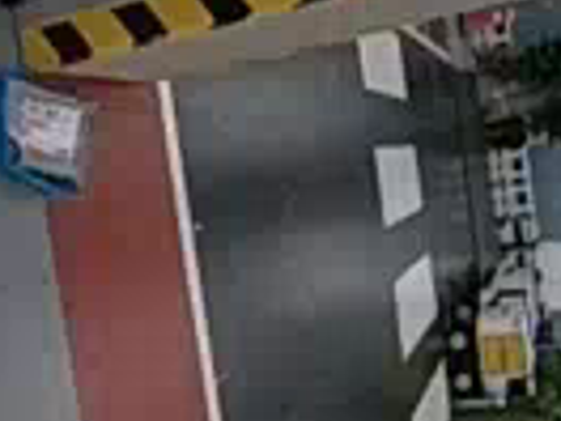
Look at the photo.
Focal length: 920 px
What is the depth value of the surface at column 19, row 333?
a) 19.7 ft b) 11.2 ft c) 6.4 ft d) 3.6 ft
c
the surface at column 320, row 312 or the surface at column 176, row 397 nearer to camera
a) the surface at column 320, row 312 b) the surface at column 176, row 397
b
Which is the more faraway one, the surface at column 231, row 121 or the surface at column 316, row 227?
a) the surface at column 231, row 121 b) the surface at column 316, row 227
b
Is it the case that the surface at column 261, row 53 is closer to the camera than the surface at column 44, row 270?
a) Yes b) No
b
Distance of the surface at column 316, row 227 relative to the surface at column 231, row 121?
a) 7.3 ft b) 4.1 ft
b
